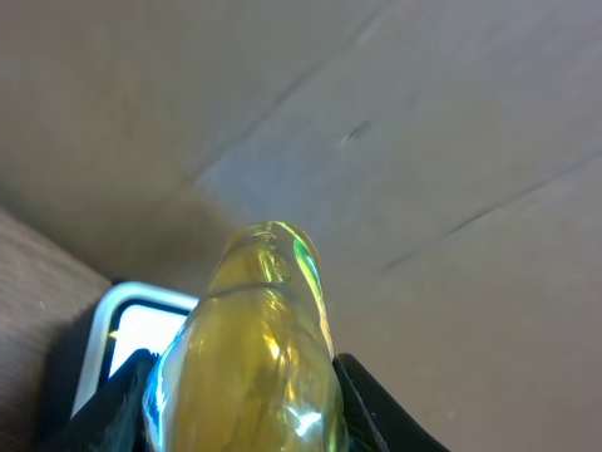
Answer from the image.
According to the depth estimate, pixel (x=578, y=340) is 326 mm from the camera.
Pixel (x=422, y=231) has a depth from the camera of 277 mm.
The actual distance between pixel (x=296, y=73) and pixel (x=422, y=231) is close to 131 mm.
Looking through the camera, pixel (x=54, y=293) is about 271 mm away.
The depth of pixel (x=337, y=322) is 332 mm.
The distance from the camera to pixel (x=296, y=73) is 222 mm.
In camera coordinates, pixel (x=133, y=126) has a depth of 244 mm.
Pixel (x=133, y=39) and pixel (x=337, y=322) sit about 247 mm from each other.
